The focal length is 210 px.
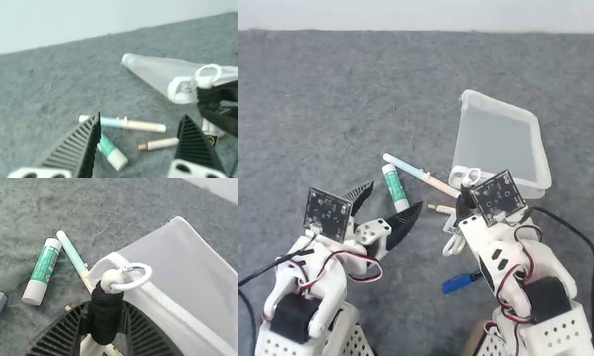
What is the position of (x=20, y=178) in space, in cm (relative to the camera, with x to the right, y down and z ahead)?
(-16.3, -14.7, 35.1)

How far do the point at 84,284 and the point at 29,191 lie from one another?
19.3 centimetres

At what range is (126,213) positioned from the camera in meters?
0.36

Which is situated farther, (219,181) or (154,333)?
(219,181)

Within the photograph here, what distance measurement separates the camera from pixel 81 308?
0.12m

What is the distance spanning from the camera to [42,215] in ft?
1.04

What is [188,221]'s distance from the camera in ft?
1.26

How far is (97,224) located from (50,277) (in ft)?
0.41

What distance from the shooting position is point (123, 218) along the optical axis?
13.84 inches

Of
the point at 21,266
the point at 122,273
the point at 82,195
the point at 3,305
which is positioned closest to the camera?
the point at 122,273

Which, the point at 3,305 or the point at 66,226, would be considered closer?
the point at 3,305

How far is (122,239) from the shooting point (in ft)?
1.07

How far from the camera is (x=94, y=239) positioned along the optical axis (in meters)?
0.31

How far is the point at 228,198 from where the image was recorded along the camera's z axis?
446 millimetres

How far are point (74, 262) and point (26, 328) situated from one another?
92 millimetres

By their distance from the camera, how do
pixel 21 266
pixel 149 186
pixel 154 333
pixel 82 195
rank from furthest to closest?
pixel 149 186 > pixel 82 195 > pixel 21 266 > pixel 154 333

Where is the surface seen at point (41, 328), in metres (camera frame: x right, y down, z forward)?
(-0.080, 0.063, 0.220)

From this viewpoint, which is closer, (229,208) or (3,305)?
(3,305)

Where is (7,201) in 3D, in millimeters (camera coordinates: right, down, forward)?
(-166, -97, 316)

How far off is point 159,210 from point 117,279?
30.2 cm

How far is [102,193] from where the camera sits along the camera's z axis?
375mm

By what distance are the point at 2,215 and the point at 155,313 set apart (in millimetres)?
263

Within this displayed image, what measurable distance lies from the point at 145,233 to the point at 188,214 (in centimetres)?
11.1
